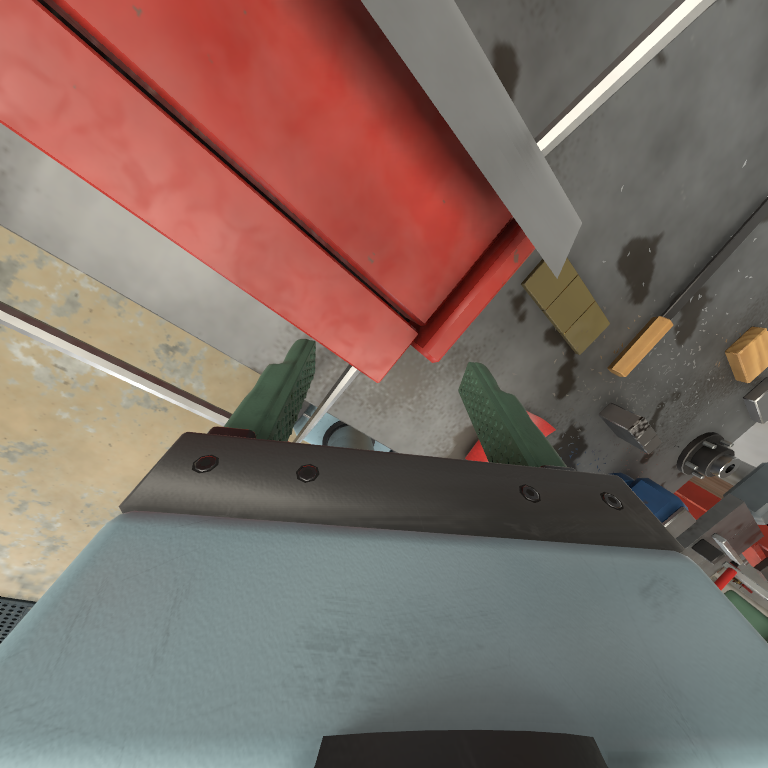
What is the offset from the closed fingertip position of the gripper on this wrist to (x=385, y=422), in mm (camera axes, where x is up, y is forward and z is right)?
(-65, 240, -2)

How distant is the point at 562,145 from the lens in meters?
0.30

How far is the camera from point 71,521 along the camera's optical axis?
1.28 m

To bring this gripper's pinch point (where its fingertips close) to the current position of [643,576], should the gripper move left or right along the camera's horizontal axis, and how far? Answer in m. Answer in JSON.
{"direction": "right", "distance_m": 0.043}

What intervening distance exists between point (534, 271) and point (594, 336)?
15.5 cm

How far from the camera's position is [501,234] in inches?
10.78

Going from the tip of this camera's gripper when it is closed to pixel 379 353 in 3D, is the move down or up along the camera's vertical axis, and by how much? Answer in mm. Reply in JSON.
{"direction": "up", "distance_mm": 22}

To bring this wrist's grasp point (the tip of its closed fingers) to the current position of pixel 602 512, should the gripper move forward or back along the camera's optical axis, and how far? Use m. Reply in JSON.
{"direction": "back", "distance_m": 0.091}

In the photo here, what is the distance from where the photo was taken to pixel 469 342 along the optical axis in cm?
37.3

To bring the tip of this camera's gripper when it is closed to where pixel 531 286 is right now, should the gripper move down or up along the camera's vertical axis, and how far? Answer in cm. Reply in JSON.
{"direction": "up", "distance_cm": 11.6}

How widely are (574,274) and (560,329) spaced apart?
0.07 metres

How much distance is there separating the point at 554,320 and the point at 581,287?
5.3 centimetres

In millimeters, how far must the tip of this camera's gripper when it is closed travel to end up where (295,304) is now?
142

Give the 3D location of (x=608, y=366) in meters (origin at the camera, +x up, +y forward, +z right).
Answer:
(0.029, 0.449, 0.369)

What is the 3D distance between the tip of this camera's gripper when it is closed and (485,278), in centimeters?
16.5

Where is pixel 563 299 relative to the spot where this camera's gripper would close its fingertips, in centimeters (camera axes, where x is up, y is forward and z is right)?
(10.5, 21.8, 24.0)

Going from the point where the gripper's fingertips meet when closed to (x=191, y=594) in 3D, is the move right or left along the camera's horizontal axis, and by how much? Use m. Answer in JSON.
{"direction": "left", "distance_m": 0.031}

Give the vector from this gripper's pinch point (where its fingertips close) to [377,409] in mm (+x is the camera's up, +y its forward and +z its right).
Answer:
(-45, 228, -13)

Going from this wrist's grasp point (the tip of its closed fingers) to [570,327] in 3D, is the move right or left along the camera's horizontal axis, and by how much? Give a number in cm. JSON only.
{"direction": "right", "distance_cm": 26.4}

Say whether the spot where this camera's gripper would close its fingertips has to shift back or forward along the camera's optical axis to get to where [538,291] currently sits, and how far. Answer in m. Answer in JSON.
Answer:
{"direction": "forward", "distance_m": 0.204}
